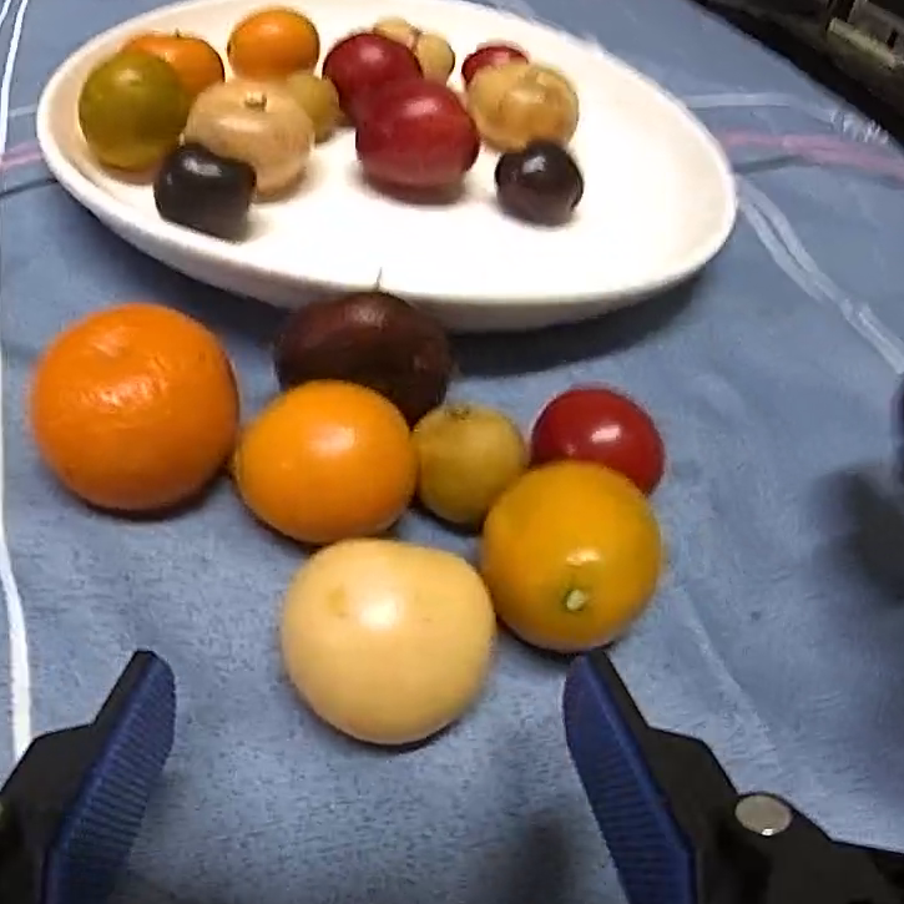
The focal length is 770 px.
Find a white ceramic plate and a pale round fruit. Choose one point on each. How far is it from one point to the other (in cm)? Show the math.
White ceramic plate: at (653, 216), depth ≈ 26.0 cm
Pale round fruit: at (383, 627), depth ≈ 12.7 cm
Offset across the image ≈ 15.9 cm
Depth offset = 26.0 − 12.7 = 13.3 cm
Total distance = √(offset across the image² + depth offset²) = √(15.9² + 13.3²) = 20.7 cm
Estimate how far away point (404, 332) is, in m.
0.168
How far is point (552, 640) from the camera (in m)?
0.138
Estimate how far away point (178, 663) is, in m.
0.147
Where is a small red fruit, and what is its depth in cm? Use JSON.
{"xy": [585, 424], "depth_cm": 16.8}
